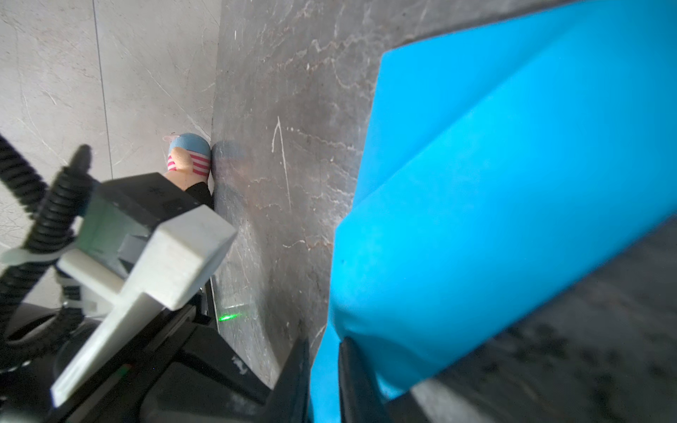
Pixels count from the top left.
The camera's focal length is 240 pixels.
(1) Estimate how far from the lens the striped plush toy at pixel [188, 158] is. (Unit: inches)
Solution: 16.3
(2) Estimate how far from the lens the point at [150, 356] is. (Unit: inches)
Solution: 4.7
(3) Estimate how far from the lens the point at [342, 252] is. (Unit: inches)
Solution: 3.9
(4) Estimate how far from the lens the point at [277, 345] is. (Unit: inches)
Solution: 6.7
(5) Estimate how far from the lens the point at [334, 316] is. (Unit: inches)
Solution: 4.1
(6) Estimate how far from the lens the point at [279, 181] is. (Unit: inches)
Solution: 6.7
(7) Estimate the real-world distance between the striped plush toy at pixel [188, 158] and the point at [277, 345]. (Unit: inches)
Solution: 14.3
